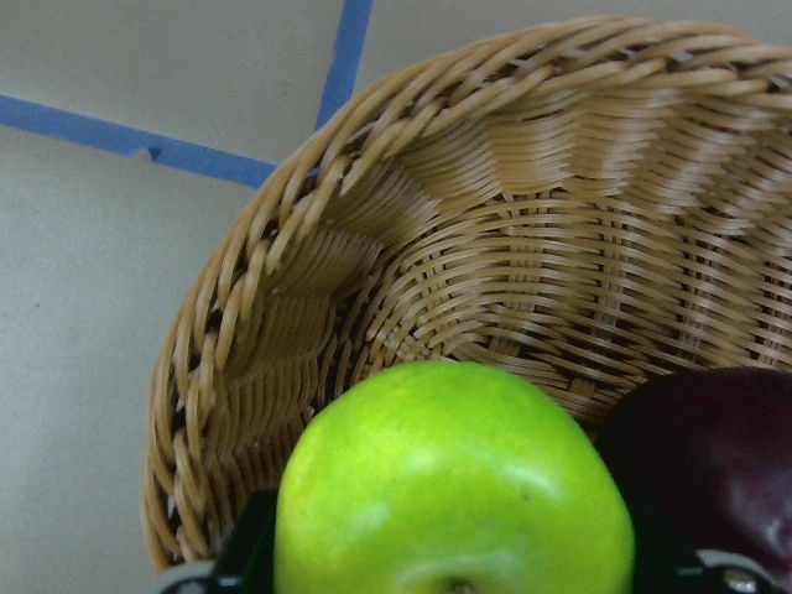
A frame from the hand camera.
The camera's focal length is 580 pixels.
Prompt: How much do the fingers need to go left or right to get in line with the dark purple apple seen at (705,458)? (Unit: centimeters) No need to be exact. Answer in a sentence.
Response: The side offset from the fingertips to the dark purple apple seen at (705,458) works out to 7 cm to the right.

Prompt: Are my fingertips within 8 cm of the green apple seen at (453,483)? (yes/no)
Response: Yes.

